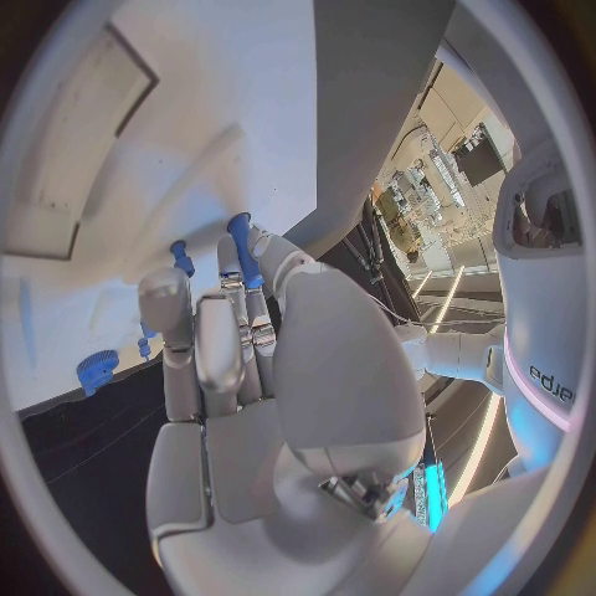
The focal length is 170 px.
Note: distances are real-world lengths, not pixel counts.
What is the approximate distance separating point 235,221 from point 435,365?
489 mm

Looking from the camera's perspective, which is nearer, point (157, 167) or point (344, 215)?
point (157, 167)

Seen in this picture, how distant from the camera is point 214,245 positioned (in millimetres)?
134

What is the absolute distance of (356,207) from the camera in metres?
0.362

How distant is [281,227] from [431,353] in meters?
0.428

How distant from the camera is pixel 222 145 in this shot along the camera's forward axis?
0.223 ft

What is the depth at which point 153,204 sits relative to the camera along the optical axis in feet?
0.207

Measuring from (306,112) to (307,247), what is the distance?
29.5 cm

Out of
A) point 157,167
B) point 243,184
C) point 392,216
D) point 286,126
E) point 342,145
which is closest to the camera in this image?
point 157,167

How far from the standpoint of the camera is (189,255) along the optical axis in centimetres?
11.9

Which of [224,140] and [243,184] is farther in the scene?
[243,184]

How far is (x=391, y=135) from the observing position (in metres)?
0.153

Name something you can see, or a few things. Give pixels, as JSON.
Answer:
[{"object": "raised block", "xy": [87, 124]}, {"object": "blue peg", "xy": [242, 246]}]

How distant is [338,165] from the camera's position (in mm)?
155

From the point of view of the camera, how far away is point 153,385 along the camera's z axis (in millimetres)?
592

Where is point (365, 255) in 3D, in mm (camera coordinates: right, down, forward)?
(317, -145, 674)

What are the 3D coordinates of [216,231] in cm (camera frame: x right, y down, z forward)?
(-6.0, -4.2, 12.2)

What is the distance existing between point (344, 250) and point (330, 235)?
251 mm
